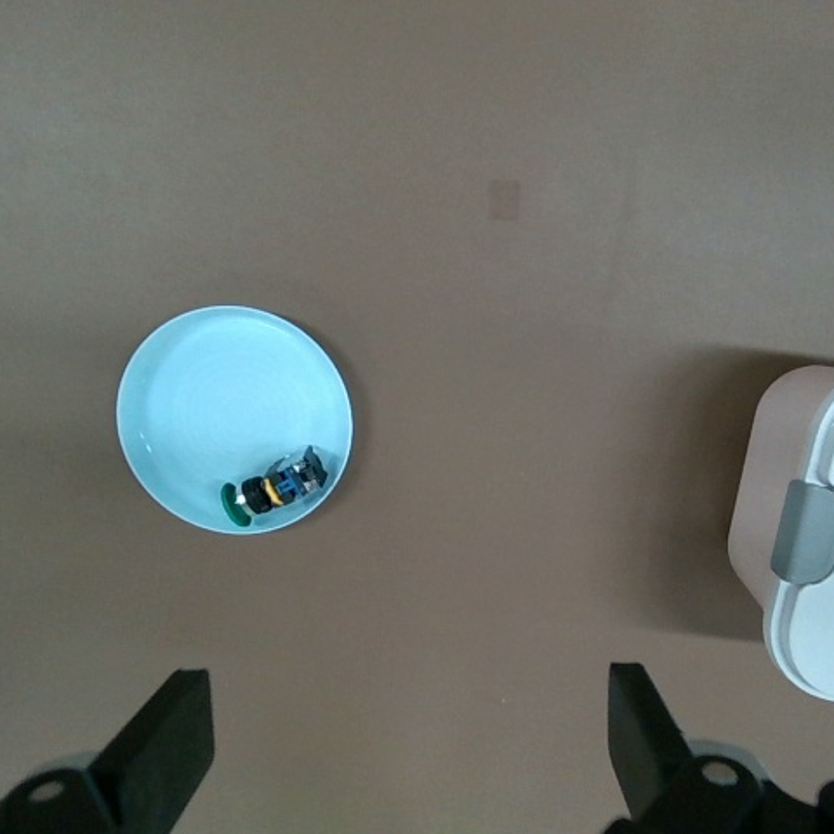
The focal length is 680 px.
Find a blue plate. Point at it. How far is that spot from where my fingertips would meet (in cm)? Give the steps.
Where the fingertips would meet: pixel (414, 679), depth ≈ 16.4 cm
Blue plate: pixel (230, 390), depth ≈ 54.2 cm
Forward = object depth - fingertip depth = 54.2 - 16.4 = 37.8 cm
Right of the fingertips ≈ -17.3 cm
Down from the fingertips ≈ -9.0 cm
Distance = √(forward² + right² + down²) = √(37.8² + (-17.3)² + (-9.0)²) = 42.5 cm
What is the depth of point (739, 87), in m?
0.505
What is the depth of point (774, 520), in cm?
44.9
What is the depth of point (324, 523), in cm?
56.8
